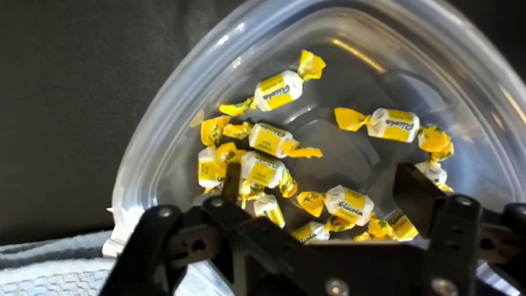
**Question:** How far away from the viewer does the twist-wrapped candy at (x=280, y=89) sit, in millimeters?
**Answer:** About 156 millimeters

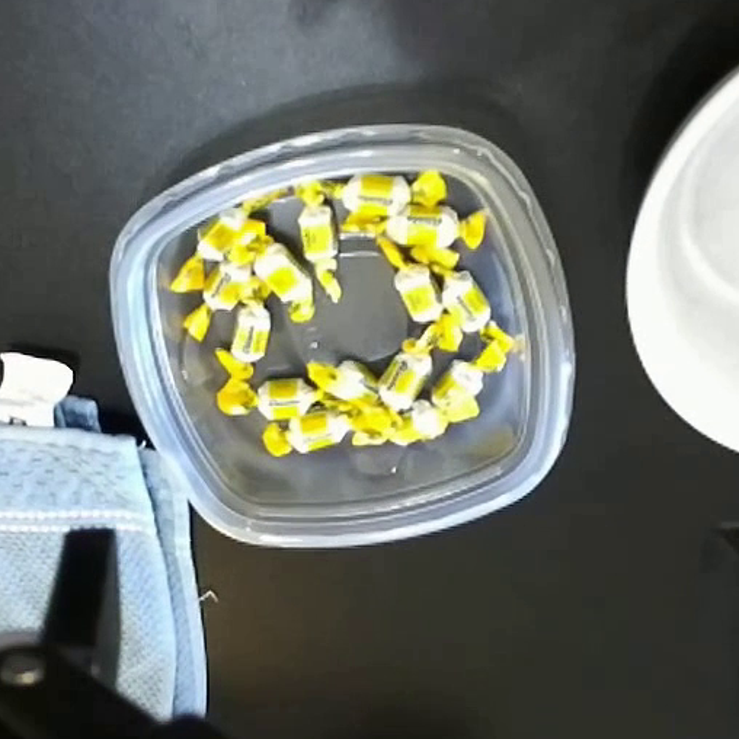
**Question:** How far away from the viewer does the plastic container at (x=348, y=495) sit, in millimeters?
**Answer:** About 510 millimeters

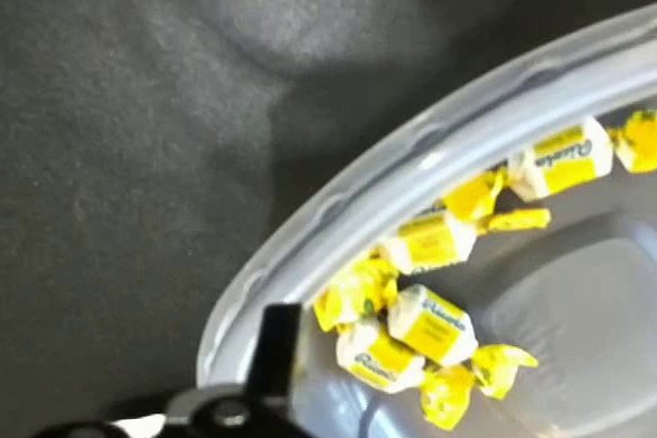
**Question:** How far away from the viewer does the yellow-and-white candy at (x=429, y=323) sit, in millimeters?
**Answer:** About 219 millimeters

